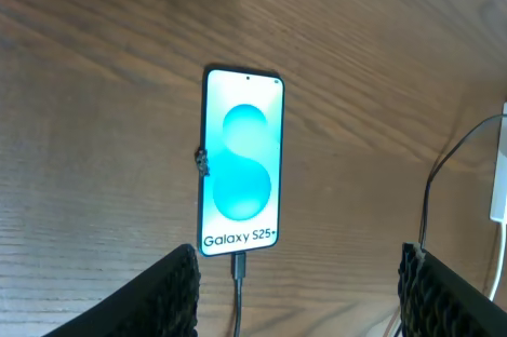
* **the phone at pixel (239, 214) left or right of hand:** left
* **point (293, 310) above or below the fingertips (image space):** below
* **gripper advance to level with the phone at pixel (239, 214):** 18cm
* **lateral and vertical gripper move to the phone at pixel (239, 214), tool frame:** left 6cm; down 12cm
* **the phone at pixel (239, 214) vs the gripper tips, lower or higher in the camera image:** higher
